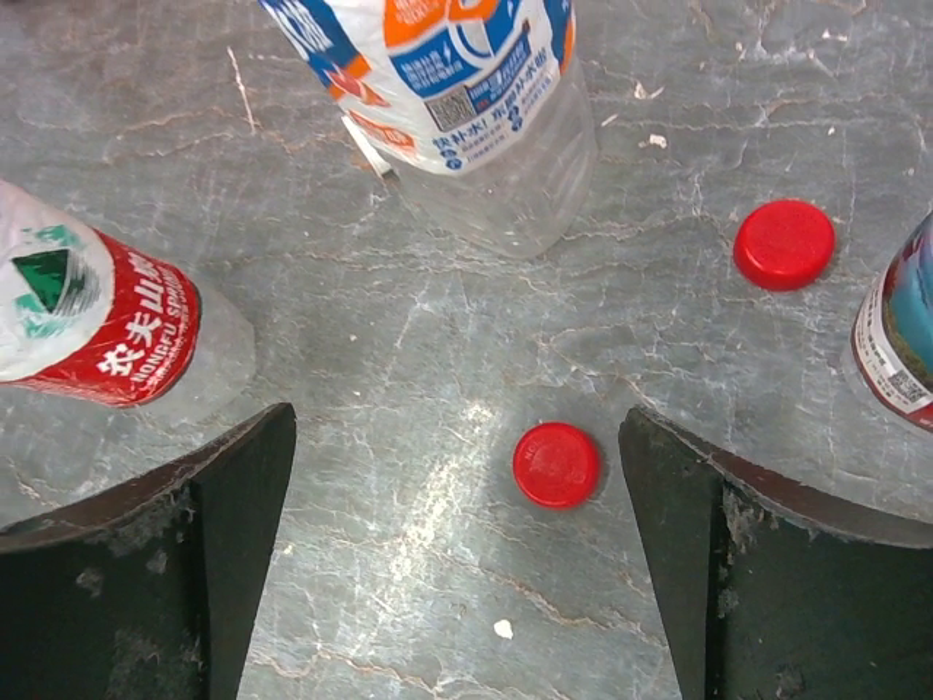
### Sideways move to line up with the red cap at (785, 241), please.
11.6 centimeters right

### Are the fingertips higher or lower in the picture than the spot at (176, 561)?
higher

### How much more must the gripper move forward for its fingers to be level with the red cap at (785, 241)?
7.4 centimeters

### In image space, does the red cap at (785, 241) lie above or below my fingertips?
above

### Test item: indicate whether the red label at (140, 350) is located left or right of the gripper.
left

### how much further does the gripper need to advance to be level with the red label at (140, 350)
5.1 centimeters

